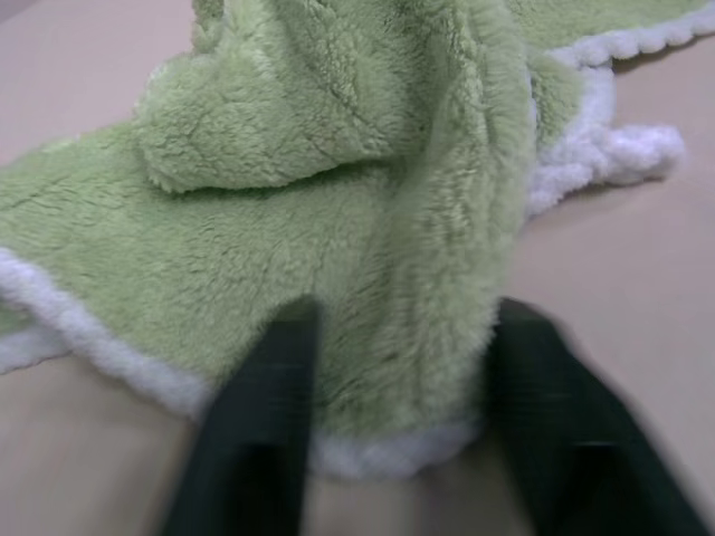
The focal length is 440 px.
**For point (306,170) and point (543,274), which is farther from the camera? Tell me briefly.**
It's point (306,170).

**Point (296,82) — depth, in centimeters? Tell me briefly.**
The camera is 10.2 cm from point (296,82).

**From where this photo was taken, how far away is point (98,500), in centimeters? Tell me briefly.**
I'd estimate 9.0 cm.

